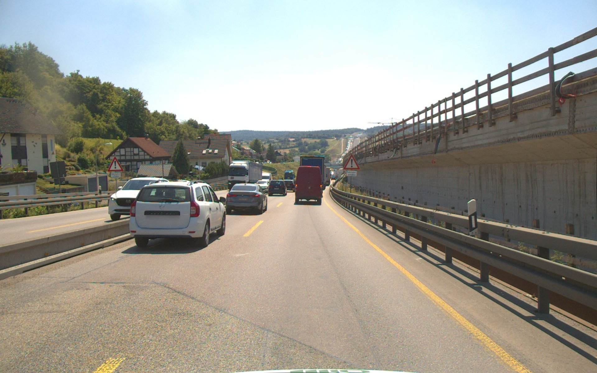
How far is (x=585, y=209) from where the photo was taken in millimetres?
13730

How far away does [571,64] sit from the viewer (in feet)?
40.2

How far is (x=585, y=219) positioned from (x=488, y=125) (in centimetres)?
503

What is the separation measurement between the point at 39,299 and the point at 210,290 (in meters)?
2.19

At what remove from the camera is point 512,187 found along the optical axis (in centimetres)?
1830

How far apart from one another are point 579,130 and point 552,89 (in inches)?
54.4

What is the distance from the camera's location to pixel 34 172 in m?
69.6

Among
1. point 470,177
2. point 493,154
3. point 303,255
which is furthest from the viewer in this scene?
point 470,177

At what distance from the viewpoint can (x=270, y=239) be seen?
13603mm

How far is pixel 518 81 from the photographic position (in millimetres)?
15070

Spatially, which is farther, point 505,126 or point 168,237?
point 505,126

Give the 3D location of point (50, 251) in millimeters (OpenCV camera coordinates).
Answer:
(-4654, 1194, 9236)

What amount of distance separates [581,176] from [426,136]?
11760 mm

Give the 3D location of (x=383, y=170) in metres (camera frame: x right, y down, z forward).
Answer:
(7.45, -1.17, 46.48)

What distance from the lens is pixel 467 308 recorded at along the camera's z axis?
6.20m

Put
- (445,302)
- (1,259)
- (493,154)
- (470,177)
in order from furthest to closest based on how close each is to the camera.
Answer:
1. (470,177)
2. (493,154)
3. (1,259)
4. (445,302)

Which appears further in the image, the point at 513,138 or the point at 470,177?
the point at 470,177

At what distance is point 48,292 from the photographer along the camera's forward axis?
22.7 feet

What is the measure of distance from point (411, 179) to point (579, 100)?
73.1 ft

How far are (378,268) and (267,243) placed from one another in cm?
435

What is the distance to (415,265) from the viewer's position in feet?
31.0

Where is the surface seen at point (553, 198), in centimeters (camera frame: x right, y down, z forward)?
(766, 43, 1542)

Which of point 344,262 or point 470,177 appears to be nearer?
point 344,262
